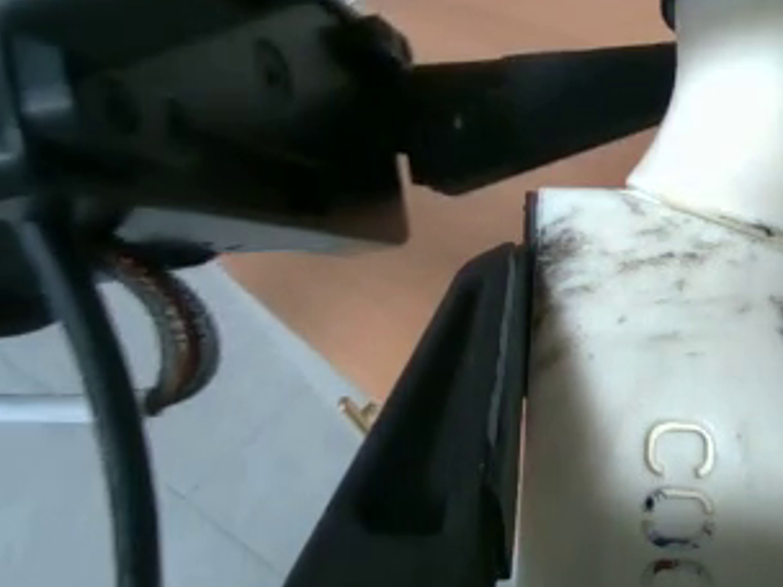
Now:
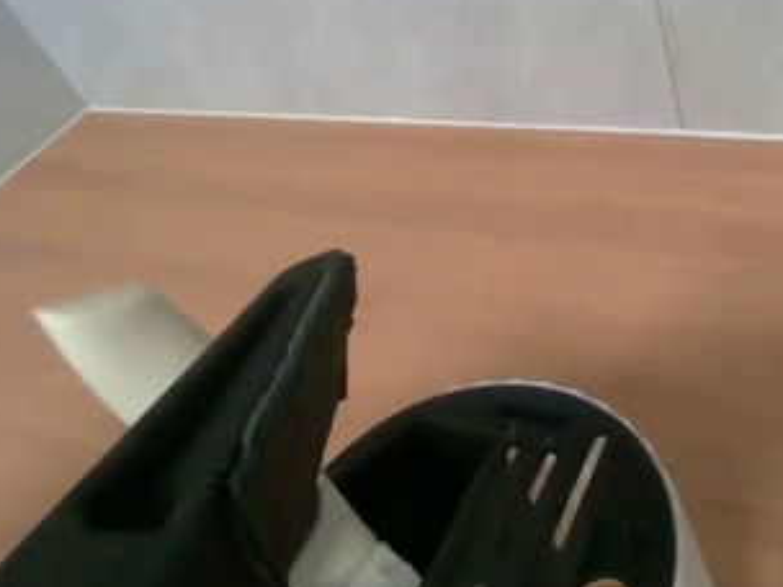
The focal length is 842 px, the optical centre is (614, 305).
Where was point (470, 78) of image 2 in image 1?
out of view
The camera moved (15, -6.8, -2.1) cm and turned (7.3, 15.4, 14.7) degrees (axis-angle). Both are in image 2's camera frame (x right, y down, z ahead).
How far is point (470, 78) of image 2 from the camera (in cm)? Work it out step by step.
In image 1: out of view, so can't triangulate
Estimated depth: about 76.6 cm
